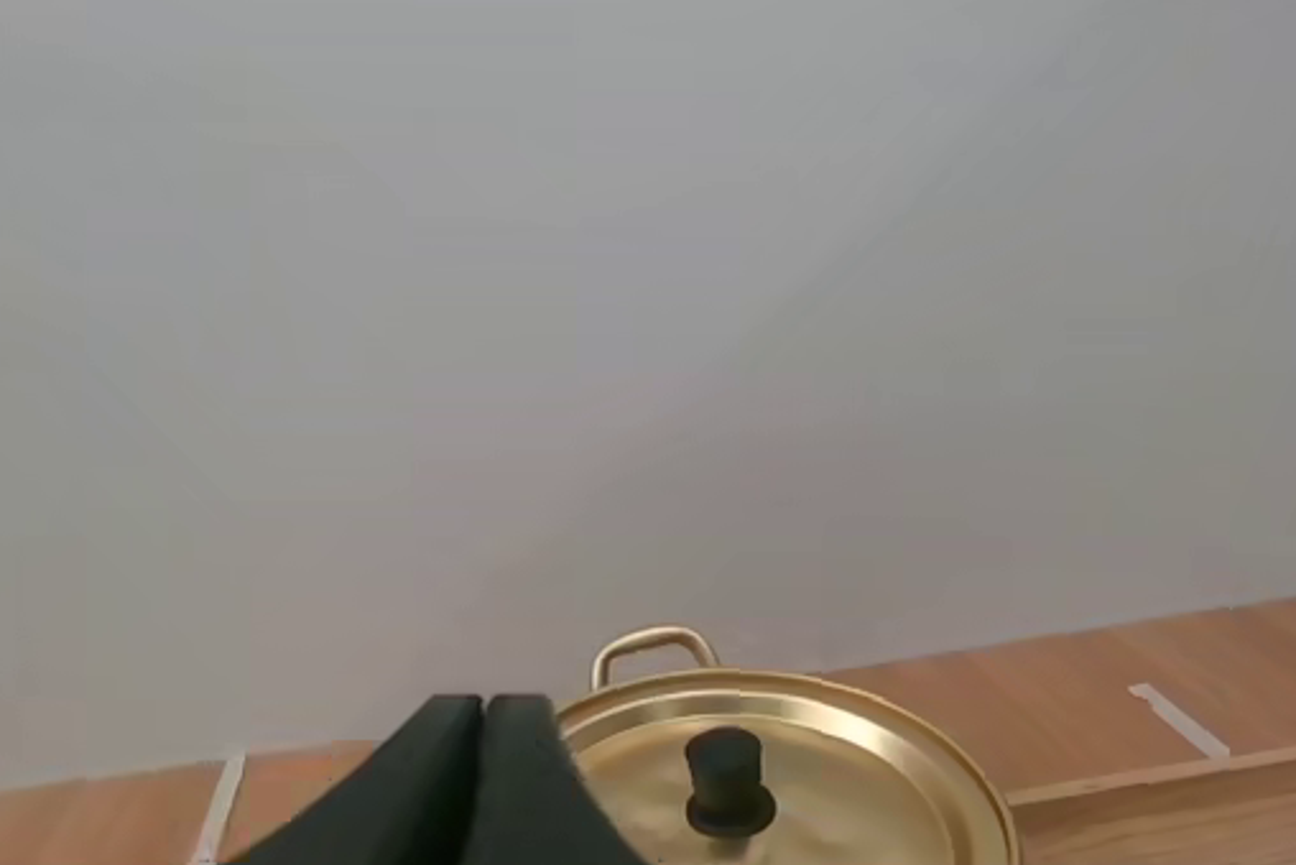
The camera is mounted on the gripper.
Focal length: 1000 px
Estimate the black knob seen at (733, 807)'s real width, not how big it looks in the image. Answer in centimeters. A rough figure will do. 2 cm
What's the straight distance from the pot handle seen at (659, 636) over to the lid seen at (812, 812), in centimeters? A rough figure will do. 11 cm
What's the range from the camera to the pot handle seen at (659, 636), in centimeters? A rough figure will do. 40 cm
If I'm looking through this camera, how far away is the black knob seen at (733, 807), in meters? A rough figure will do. 0.30 m
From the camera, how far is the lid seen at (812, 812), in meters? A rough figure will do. 0.31 m
